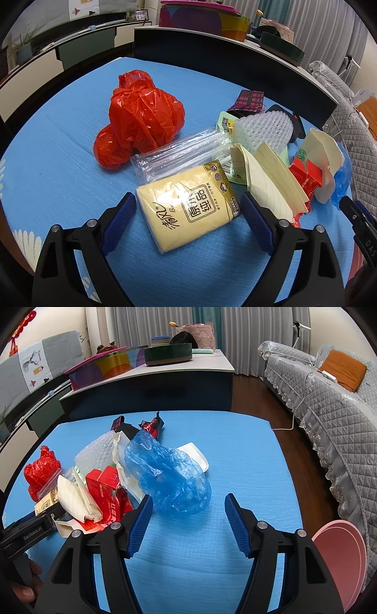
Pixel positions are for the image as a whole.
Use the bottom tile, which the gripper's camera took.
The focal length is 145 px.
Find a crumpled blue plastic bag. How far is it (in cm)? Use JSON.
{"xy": [170, 477], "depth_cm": 12.9}
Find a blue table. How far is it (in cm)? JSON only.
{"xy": [247, 472], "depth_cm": 19.1}
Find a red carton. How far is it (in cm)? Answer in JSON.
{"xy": [106, 489], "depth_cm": 14.3}
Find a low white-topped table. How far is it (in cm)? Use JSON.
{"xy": [165, 368], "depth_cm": 28.5}
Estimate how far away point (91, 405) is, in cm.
34.6
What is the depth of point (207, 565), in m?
0.117
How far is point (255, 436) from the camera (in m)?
0.244
